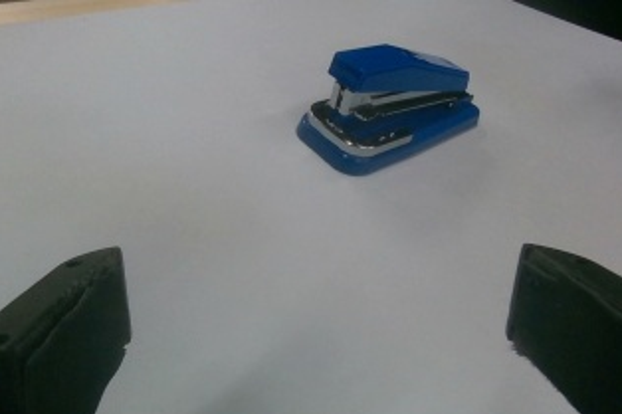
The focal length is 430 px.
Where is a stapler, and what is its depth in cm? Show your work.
Location: (399, 105)
Endpoints: (359, 48), (405, 155)
Apparent size = sqrt((405 - 359)^2 + (155 - 48)^2) = 116 px
Real size ≈ 6.8 cm
Depth = focal length * real size / apparent size = 430 * 6.8 / 116 = 25.2 cm
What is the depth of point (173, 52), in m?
0.324
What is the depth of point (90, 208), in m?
0.202
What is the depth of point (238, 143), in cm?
25.4
